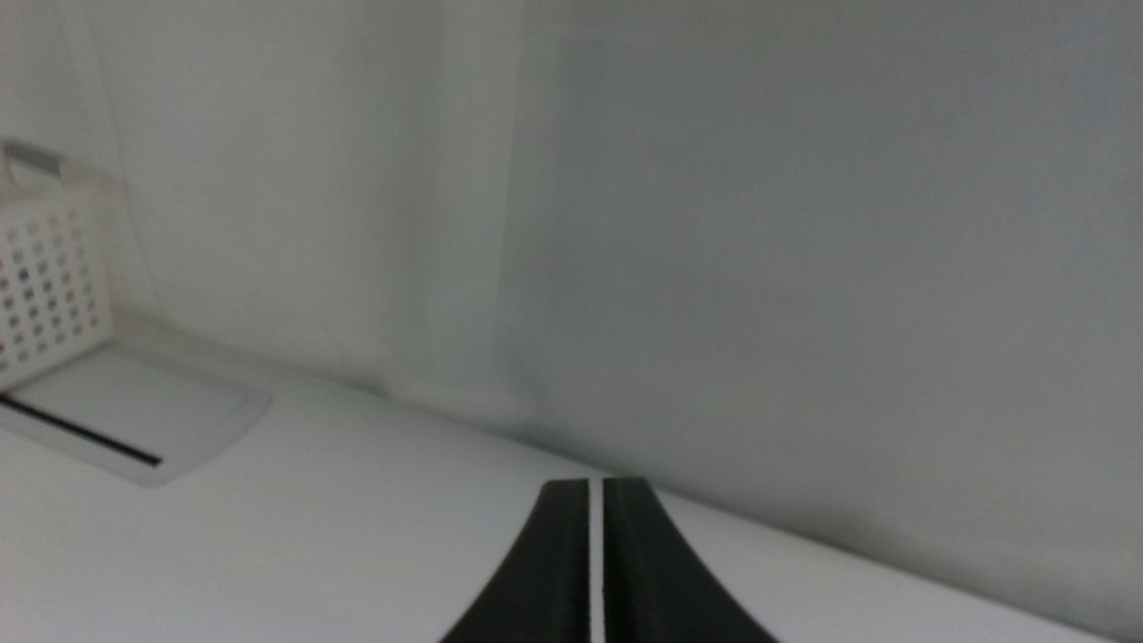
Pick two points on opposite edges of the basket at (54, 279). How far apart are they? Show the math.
True size ~ 18.3 cm
Opposite edges: (56, 156), (56, 365)
Size in the image = 365 - 156 = 209 px
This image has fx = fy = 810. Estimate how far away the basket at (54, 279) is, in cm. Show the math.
Distance from the camera = focal length * true size / size in the image = 810 * 18.3 / 209 = 70.9 cm
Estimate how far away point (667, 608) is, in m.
0.081
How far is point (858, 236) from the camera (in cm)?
49.2
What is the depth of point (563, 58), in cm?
50.2
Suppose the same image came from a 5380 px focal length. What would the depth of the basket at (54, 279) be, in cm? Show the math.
Distance from the camera = focal length * true size / size in the image = 5380 * 18.3 / 209 = 471.1 cm
